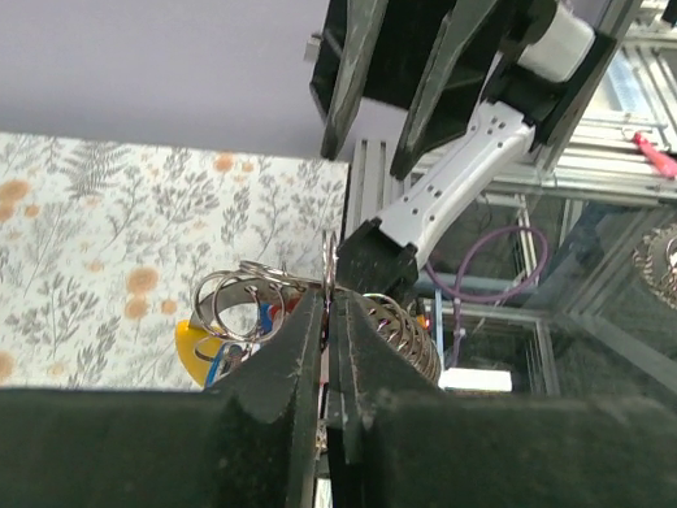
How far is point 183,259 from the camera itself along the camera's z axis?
65.9 cm

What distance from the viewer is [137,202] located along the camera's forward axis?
0.713m

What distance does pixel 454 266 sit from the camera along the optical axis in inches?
27.61

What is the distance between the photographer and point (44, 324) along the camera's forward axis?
1.951ft

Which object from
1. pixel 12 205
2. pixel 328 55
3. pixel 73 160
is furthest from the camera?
pixel 73 160

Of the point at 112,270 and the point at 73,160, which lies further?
the point at 73,160

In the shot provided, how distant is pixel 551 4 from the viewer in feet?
1.016

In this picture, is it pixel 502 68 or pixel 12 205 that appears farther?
pixel 12 205

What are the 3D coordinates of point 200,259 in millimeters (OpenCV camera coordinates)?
(-180, 7, 660)

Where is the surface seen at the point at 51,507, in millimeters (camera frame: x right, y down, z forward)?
(-17, 15, 30)

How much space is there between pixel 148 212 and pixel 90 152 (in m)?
0.167

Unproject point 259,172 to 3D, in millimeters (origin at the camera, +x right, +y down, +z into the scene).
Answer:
(-119, -123, 758)

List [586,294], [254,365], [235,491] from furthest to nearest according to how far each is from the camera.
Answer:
1. [586,294]
2. [254,365]
3. [235,491]

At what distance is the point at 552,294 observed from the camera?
84.3cm

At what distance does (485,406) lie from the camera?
0.110ft

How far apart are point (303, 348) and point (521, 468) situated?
68 millimetres

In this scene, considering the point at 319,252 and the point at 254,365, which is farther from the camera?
the point at 319,252

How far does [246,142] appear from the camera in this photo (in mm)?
828

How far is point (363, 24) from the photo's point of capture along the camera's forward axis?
165mm

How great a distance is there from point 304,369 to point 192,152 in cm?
74.6

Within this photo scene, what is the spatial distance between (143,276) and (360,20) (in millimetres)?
549

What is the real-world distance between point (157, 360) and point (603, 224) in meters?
0.726

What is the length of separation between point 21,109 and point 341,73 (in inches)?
33.45
